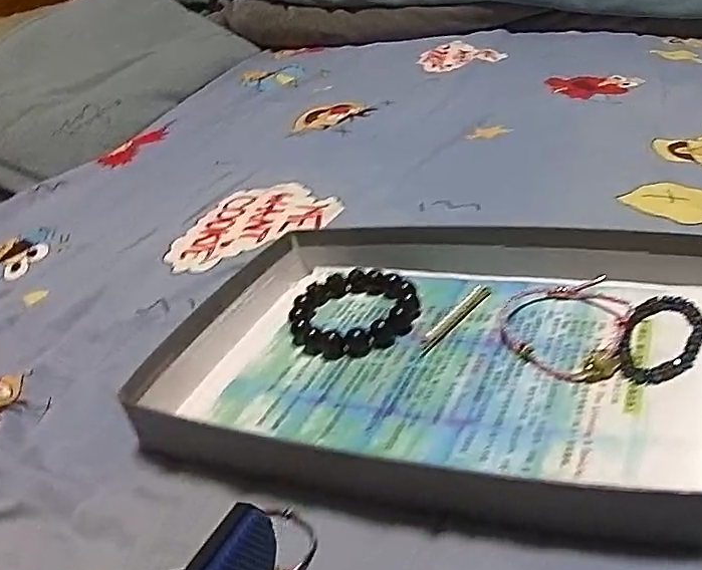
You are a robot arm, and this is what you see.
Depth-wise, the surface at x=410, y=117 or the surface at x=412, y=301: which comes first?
The nearer one is the surface at x=412, y=301.
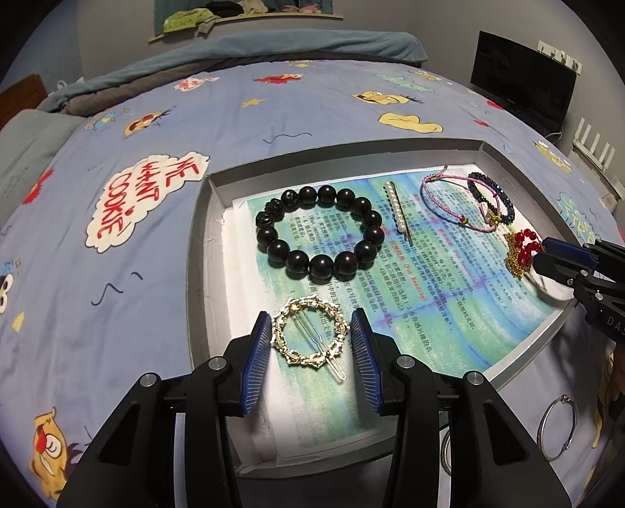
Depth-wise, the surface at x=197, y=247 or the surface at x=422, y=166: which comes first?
The nearer one is the surface at x=197, y=247.
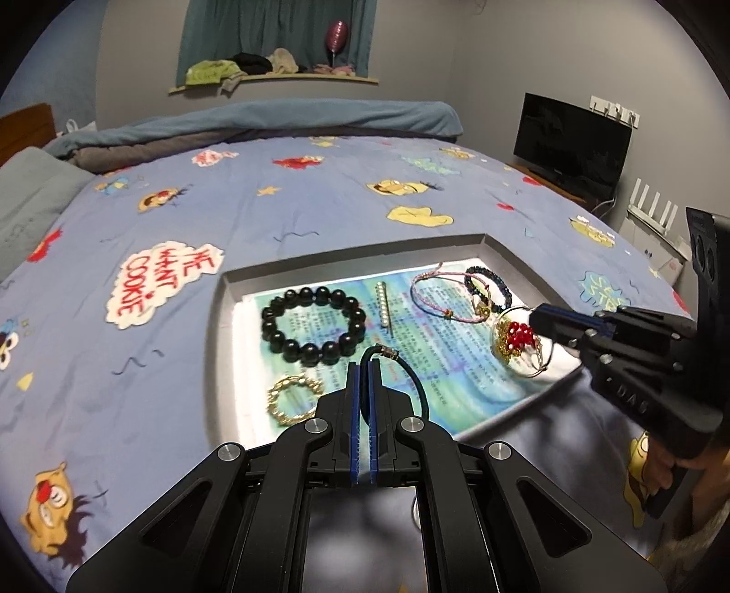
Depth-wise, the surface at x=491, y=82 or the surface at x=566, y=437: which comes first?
The nearer one is the surface at x=566, y=437.
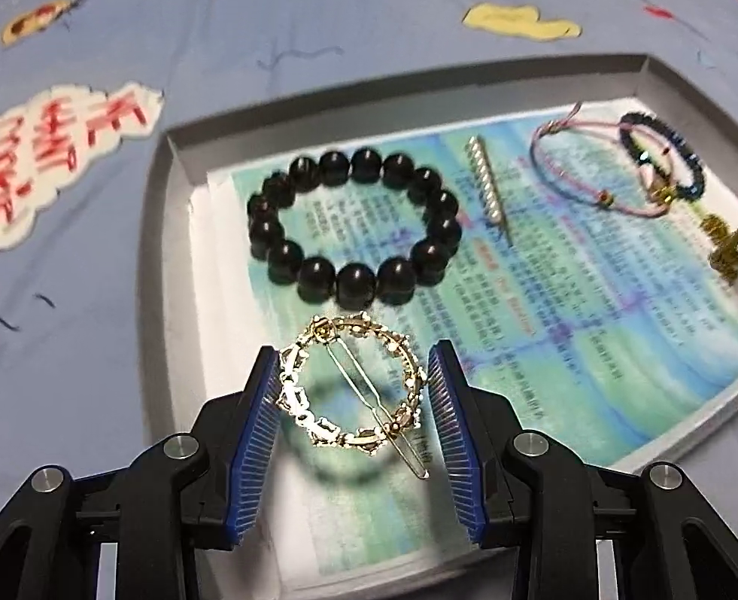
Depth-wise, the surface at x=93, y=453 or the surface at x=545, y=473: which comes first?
The nearer one is the surface at x=545, y=473.
